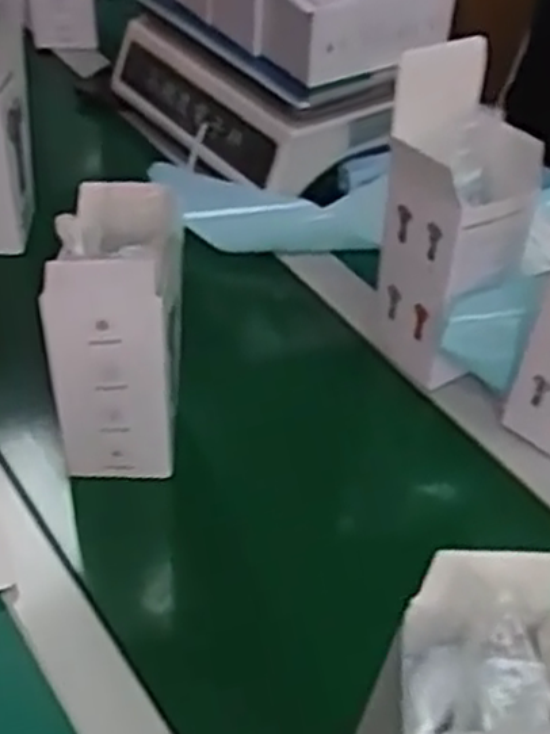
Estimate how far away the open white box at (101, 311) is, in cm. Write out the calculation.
Edge pixels: (112, 181), (105, 478)
Physical span: about 19.6 cm
Apparent span = sqrt((112 - 105)^2 + (478 - 181)^2) = 297 px
Focal length: about 1000 px
Depth = focal length * physical span / apparent span = 1000 * 19.6 / 297 = 66.0 cm
